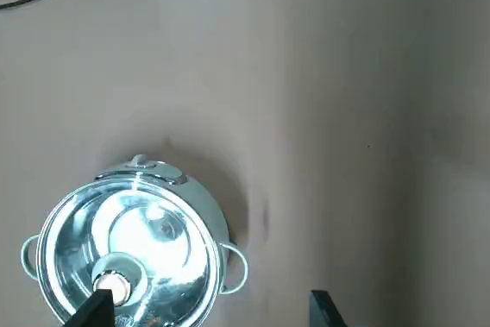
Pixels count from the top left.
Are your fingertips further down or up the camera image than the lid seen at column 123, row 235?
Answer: Down.
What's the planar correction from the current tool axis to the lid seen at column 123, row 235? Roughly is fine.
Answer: Left: 17 cm, down: 8 cm.
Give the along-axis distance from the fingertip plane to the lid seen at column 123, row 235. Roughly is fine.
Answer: About 38 cm.
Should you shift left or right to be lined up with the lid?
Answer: Left.
